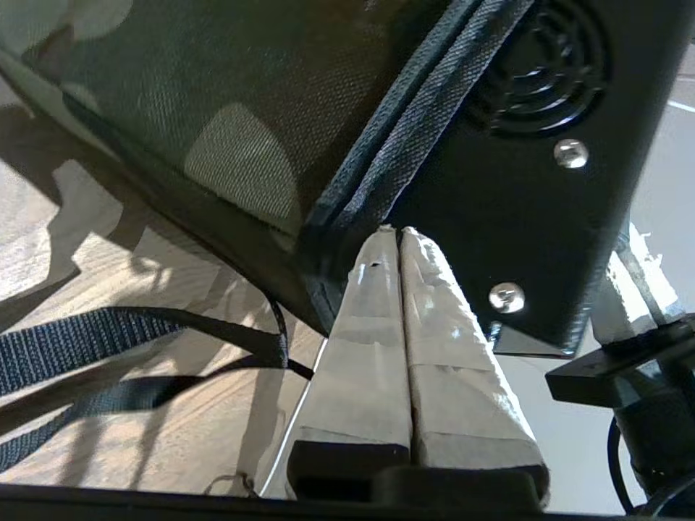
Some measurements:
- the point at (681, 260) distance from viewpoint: 79 cm
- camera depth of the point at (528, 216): 14 cm
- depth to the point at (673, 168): 80 cm
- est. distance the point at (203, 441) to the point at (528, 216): 49 cm
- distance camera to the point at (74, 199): 24 cm
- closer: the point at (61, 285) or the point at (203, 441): the point at (61, 285)
